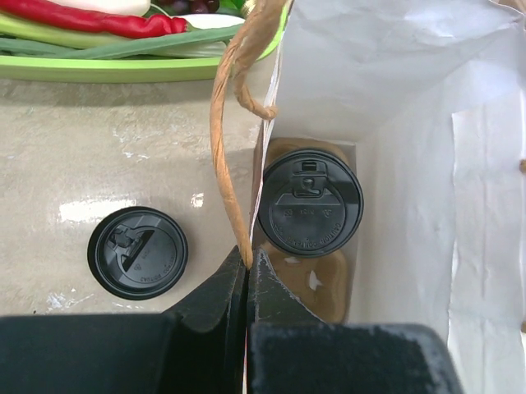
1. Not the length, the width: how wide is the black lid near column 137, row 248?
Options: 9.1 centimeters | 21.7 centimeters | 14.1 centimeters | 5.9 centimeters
9.1 centimeters
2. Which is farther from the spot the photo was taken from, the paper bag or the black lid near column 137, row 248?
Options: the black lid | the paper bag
the black lid
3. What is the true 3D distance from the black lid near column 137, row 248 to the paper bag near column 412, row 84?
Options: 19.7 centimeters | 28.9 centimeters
28.9 centimeters
